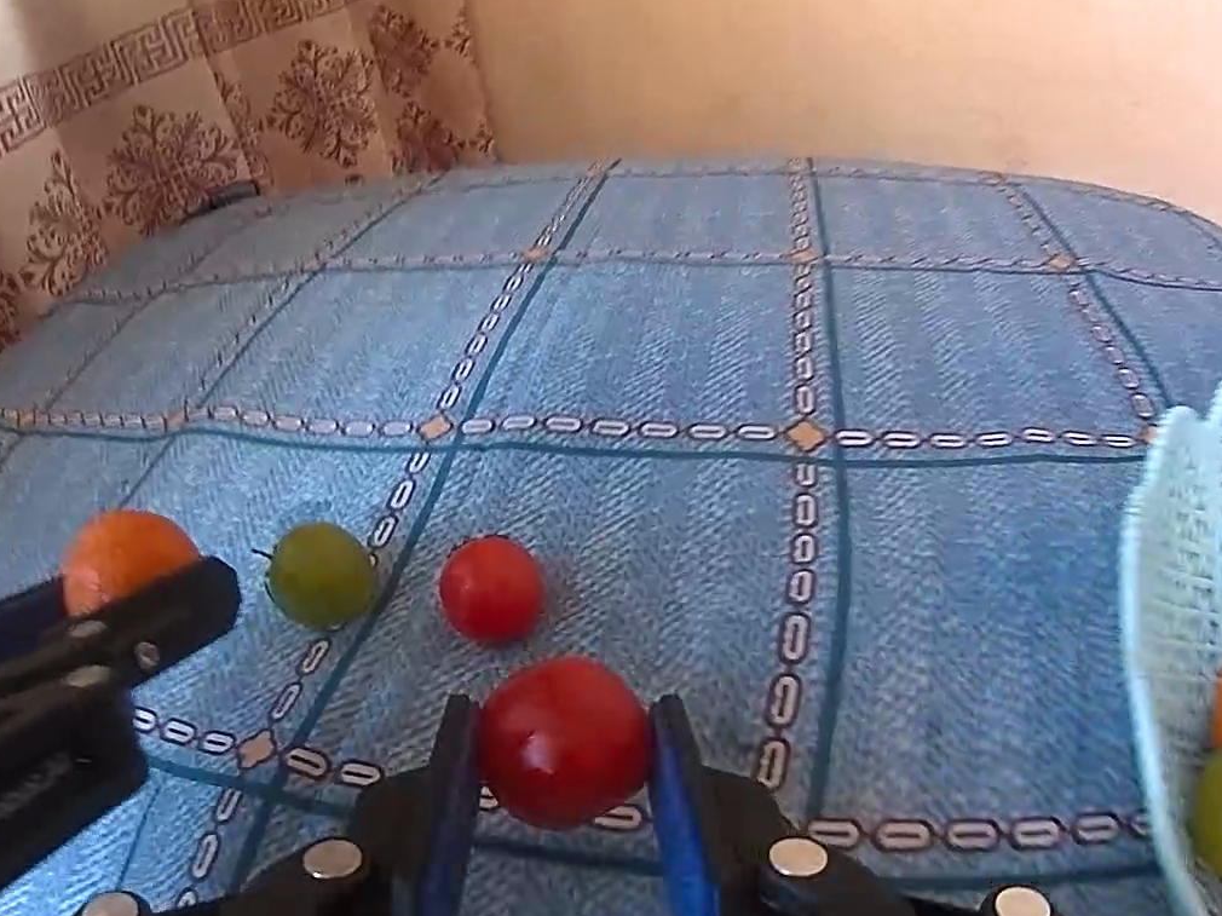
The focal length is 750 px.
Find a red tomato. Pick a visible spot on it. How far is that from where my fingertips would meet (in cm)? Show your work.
Where the fingertips would meet: pixel (563, 739), depth ≈ 12.9 cm
Red tomato: pixel (563, 732), depth ≈ 10.9 cm
Ahead = object depth - fingertip depth = 10.9 - 12.9 = -2.0 cm
Right of the fingertips ≈ 0.0 cm
Down from the fingertips ≈ -0.7 cm
Total distance = √(ahead² + right² + down²) = √((-2.0)² + 0.0² + (-0.7)²) = 2.1 cm
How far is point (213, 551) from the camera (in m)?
0.233
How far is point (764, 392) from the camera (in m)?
0.240
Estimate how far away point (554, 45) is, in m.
0.883
